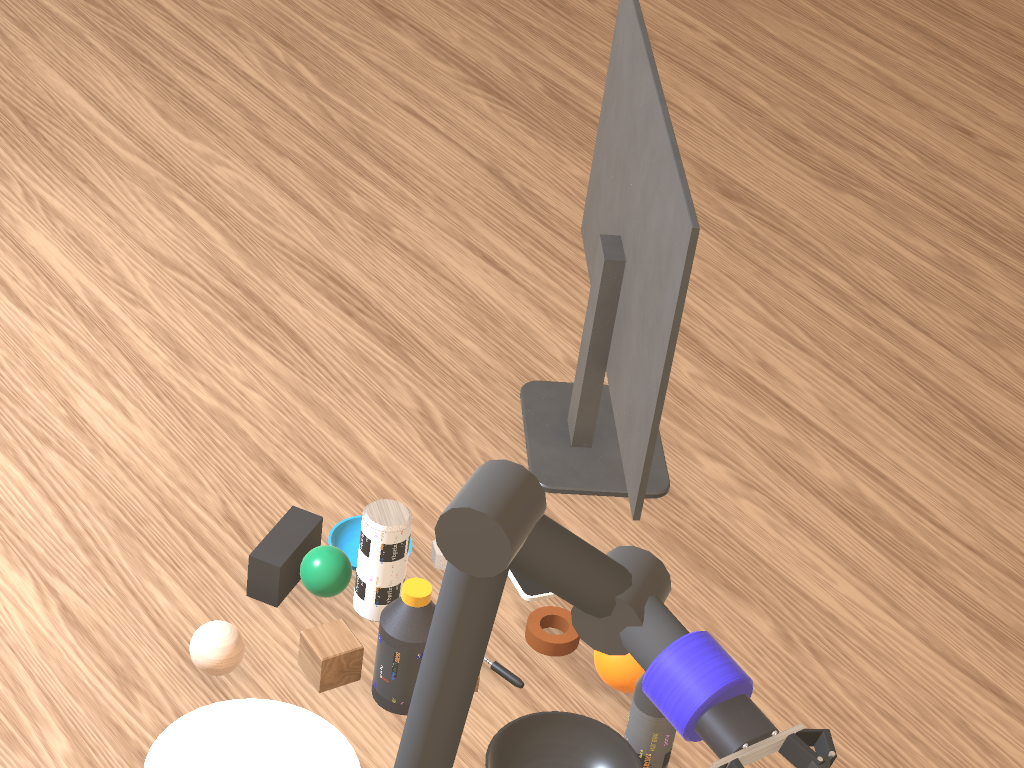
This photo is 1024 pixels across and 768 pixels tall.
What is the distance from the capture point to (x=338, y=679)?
2133mm

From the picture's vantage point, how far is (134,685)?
210.7cm

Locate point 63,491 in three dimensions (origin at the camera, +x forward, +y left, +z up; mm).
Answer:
(2343, 509, -122)

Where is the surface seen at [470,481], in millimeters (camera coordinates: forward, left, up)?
(1563, 31, -74)

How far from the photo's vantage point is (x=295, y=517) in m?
2.266

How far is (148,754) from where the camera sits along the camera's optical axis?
6.563 feet

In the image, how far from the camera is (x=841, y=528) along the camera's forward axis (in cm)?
246.6

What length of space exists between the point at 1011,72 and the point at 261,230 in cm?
144.6

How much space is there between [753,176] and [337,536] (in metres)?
1.120

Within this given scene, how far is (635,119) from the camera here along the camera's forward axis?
93.24 inches

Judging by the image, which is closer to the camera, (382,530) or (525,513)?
(525,513)

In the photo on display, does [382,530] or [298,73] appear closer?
[382,530]

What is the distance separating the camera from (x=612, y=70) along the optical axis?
2.548m

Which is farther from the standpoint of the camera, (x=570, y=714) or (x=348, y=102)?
(x=348, y=102)

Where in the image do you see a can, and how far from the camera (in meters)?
(381, 556), 2.172 meters

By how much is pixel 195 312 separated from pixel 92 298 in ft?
0.438

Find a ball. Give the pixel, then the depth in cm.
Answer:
(325, 571), 221.6 cm

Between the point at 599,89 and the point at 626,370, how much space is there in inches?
43.29

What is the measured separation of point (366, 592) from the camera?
7.236 ft
